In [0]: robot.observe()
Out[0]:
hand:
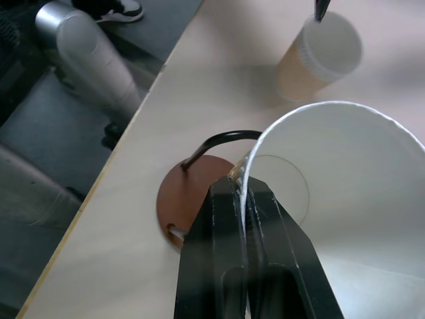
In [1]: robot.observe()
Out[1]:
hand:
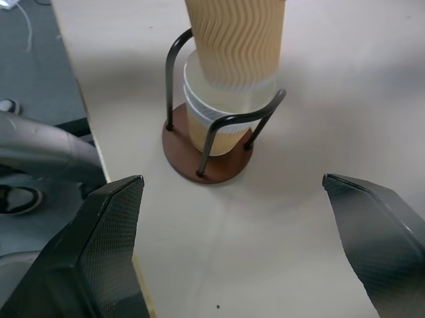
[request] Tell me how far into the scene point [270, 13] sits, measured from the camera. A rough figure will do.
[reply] 13cm.
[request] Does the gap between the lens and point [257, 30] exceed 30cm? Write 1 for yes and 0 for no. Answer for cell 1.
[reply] 0
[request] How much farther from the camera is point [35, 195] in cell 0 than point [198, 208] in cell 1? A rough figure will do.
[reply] 15cm.
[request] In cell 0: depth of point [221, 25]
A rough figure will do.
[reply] 34cm.
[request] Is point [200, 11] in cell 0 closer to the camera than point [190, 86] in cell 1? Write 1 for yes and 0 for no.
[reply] 0
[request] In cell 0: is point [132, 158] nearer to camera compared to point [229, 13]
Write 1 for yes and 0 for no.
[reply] 1
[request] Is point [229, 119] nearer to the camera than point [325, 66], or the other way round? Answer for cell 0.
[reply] Point [325, 66].
